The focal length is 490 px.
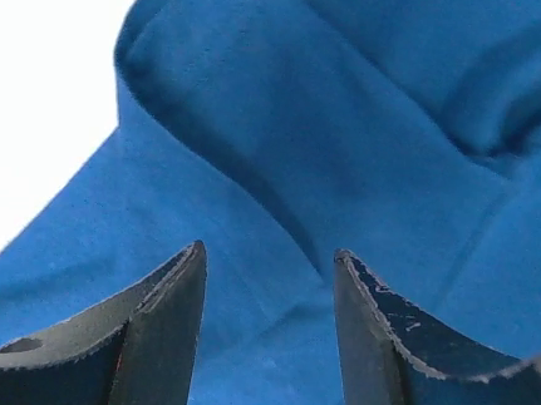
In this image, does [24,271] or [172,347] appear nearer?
[172,347]

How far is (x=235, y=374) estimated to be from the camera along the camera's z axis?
0.707 feet

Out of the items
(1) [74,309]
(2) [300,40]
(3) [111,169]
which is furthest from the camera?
(1) [74,309]

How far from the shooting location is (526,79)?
0.535 ft

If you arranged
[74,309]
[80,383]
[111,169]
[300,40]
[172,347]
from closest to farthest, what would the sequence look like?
[80,383] → [172,347] → [300,40] → [111,169] → [74,309]

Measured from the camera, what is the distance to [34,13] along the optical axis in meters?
0.169

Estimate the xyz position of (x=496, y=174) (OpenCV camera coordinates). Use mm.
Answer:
(81, -10, 172)

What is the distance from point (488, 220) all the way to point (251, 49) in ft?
0.351

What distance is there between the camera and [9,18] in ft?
0.556

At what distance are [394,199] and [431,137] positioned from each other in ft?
0.085

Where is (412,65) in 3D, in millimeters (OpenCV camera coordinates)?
(48, -46, 164)

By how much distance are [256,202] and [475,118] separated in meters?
0.083

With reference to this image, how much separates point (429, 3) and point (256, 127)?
0.070 meters

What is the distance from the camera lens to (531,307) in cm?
19.6

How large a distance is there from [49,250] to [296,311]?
102 mm

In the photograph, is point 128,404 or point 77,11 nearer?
point 128,404

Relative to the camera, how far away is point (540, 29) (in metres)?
0.157

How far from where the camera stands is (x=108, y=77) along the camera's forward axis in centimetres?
17.6

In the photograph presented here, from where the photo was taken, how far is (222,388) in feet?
0.715

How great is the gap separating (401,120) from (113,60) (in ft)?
0.326

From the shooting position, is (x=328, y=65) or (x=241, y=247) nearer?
(x=328, y=65)

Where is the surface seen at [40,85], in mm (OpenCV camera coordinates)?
(-82, -42, 177)

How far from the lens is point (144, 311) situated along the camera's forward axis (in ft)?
0.308
